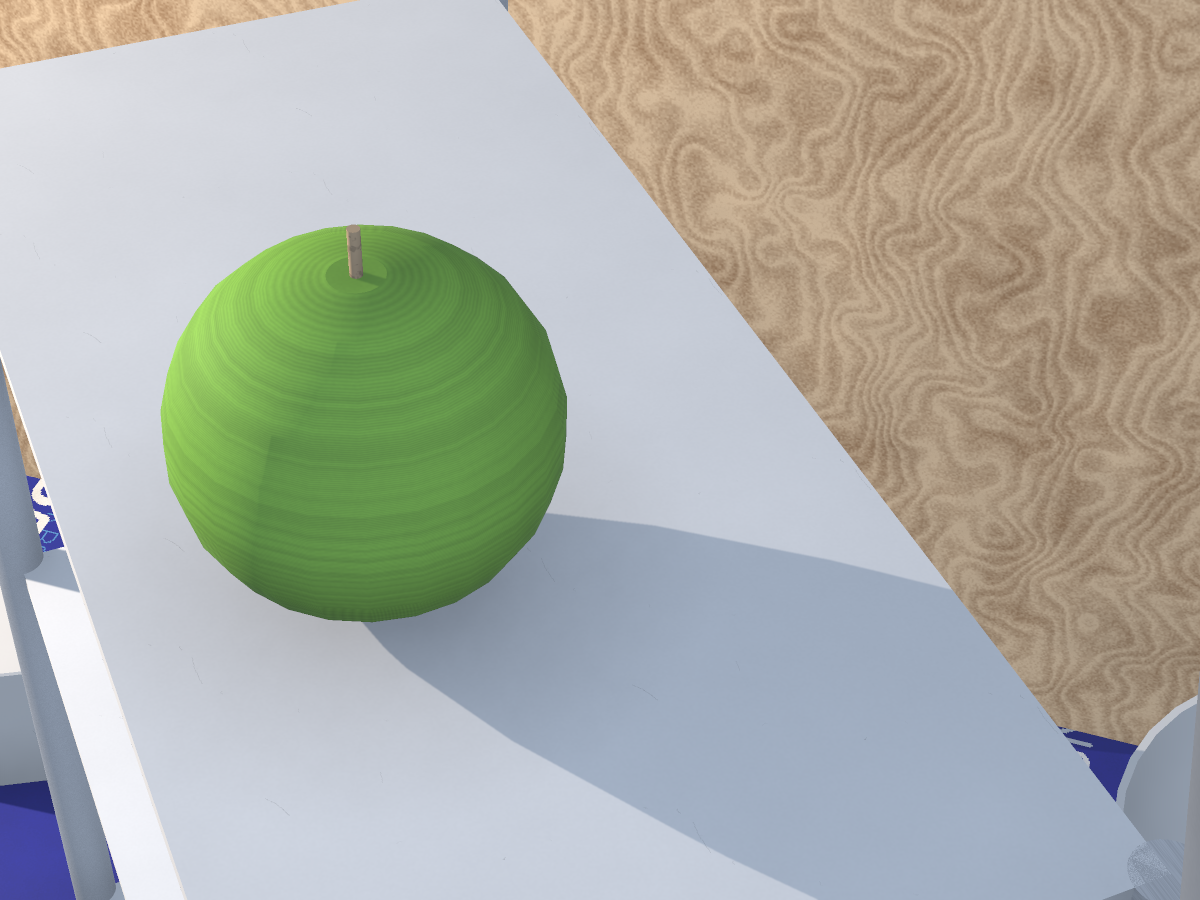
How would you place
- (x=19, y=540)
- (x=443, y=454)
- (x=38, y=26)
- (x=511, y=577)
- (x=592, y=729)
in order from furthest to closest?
1. (x=38, y=26)
2. (x=19, y=540)
3. (x=511, y=577)
4. (x=592, y=729)
5. (x=443, y=454)

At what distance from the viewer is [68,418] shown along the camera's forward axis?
45.1 centimetres

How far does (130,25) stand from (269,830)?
90.9 centimetres

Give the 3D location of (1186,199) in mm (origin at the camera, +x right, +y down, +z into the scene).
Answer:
(300, -128, 1061)

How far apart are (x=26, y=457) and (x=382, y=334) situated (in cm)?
116.9

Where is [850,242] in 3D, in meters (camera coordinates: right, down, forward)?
(0.138, -0.114, 1.141)

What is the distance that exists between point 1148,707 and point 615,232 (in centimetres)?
88.8

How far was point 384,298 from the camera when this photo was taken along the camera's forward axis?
1.215 feet

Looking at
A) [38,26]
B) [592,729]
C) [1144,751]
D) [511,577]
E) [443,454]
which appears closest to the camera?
[443,454]

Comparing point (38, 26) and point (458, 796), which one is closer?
point (458, 796)

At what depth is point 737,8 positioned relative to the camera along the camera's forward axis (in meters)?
1.068

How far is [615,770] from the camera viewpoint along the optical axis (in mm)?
381

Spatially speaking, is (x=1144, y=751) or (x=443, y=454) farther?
(x=1144, y=751)

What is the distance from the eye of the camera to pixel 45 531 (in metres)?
0.935

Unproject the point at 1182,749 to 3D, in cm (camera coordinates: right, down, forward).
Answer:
(22.5, 11.6, 80.1)

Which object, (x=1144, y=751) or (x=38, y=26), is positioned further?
(x=38, y=26)

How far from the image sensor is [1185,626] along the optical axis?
4.087ft

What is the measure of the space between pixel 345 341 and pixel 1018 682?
0.477 feet

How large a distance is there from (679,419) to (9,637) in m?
0.430

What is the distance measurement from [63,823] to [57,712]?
0.061m

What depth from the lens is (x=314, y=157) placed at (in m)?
0.528

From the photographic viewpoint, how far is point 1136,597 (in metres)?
1.243

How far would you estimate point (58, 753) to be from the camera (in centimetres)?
71.9
